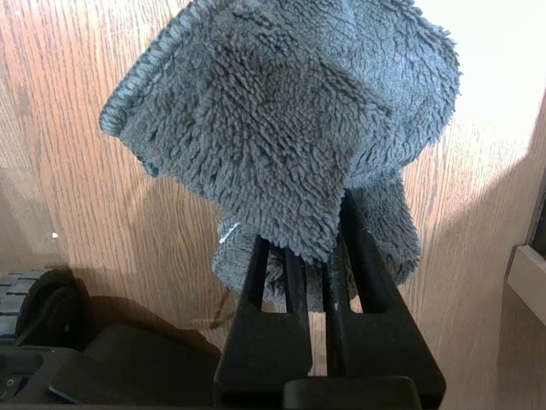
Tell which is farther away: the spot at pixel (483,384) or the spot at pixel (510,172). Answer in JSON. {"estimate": "spot at pixel (483,384)"}
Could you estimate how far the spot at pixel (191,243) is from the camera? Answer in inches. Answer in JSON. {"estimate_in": 19.9}
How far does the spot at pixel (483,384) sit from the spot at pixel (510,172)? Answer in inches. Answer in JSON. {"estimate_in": 14.5}
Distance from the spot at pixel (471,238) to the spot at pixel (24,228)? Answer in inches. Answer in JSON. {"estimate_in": 23.4}
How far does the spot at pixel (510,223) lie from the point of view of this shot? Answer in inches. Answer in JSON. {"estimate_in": 19.2}
